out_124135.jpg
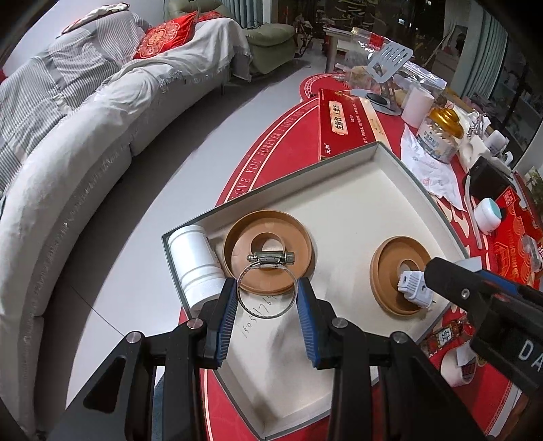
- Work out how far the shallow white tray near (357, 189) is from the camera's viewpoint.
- 23.7 centimeters
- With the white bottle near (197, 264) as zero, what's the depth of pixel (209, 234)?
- 4.4 centimeters
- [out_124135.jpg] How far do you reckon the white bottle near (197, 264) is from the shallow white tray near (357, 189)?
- 20.0 centimeters
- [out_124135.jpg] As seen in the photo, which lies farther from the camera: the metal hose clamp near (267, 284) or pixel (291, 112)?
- Pixel (291, 112)
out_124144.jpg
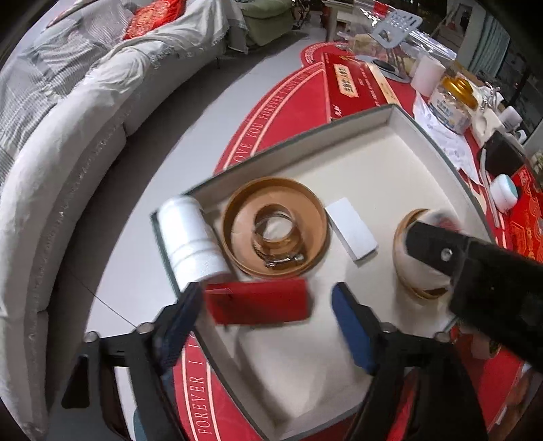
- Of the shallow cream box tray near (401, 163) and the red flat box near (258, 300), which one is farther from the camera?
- The shallow cream box tray
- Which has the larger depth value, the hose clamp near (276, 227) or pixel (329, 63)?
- Pixel (329, 63)
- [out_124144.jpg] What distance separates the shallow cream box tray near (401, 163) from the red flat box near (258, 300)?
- 20.6 centimeters
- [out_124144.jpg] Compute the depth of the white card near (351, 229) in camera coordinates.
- 15.7 centimeters
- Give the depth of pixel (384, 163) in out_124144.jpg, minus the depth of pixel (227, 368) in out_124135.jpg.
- 3.8 centimeters
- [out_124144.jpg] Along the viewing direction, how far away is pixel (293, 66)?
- 111.3 centimeters
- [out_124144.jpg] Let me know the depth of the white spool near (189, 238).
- 13.6 centimeters
